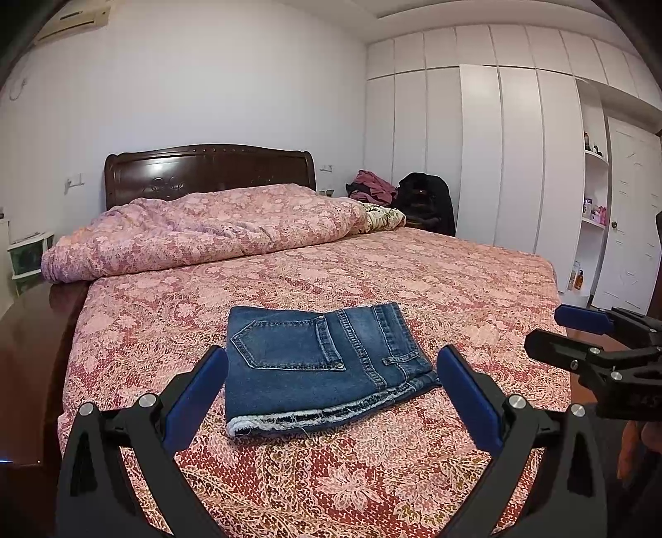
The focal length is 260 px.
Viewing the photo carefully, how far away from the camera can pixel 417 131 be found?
2.272 meters

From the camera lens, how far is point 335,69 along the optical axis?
2.180 meters

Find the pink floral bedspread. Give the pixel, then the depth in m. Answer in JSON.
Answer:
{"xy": [372, 282], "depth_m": 0.673}

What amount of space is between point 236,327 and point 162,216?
998 mm

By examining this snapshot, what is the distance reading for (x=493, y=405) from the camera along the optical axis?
0.210 ft

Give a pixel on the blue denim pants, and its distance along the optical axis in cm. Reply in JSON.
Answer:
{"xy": [318, 364], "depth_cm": 29.8}

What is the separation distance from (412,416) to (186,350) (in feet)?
1.106

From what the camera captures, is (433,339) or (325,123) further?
(325,123)

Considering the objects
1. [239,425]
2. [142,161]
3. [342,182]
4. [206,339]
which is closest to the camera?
[239,425]

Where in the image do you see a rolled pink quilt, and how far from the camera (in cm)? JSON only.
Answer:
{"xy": [198, 228], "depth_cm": 87.0}

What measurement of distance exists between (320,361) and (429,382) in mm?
144

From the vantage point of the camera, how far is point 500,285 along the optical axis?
26.92 inches

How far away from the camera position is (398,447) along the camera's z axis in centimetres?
21.1

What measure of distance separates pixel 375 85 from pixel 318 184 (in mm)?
1574

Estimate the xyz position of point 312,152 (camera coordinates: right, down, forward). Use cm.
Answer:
(-18.7, -126.9, 234.1)

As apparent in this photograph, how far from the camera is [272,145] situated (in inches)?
80.33

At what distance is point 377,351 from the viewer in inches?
13.46

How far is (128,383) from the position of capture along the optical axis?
0.244 m

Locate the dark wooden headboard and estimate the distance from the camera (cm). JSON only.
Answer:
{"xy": [206, 165], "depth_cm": 163.6}

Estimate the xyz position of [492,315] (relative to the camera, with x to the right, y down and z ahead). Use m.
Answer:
(0.365, 0.083, 0.490)

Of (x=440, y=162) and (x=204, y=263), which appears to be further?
(x=440, y=162)
